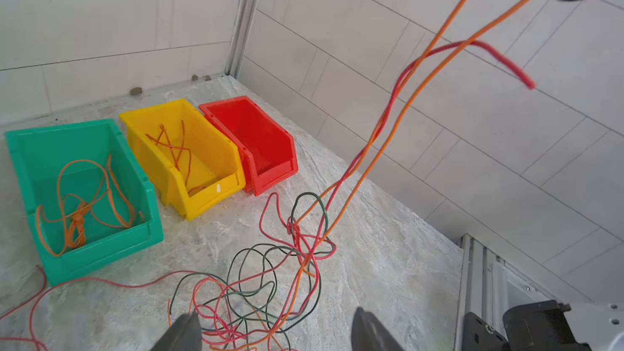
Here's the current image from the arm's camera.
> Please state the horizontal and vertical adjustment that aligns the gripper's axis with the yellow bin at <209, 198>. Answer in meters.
left 0.101 m; down 0.145 m
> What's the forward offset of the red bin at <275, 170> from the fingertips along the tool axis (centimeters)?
around 38.0 cm
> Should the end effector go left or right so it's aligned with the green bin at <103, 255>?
left
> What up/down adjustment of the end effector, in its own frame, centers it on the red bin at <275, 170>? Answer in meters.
down 0.152 m
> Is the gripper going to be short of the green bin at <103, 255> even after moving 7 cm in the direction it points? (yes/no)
yes
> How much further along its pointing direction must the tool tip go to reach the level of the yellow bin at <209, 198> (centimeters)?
around 28.7 cm
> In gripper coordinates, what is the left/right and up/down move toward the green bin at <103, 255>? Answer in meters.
left 0.197 m; down 0.144 m
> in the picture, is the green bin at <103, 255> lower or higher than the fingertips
higher
